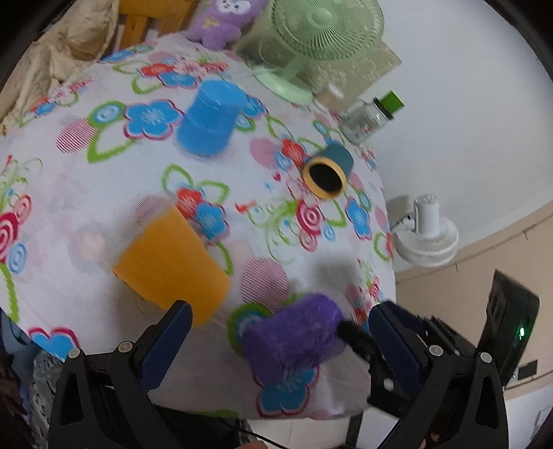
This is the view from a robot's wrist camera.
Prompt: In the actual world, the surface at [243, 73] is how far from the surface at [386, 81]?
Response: about 40.7 cm

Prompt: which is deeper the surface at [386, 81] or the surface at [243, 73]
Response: the surface at [386, 81]

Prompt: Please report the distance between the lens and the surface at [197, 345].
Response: about 15.6 cm

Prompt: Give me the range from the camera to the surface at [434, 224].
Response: about 63.0 cm

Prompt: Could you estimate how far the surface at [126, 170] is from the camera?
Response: about 16.9 cm

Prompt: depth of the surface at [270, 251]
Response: about 23.5 cm

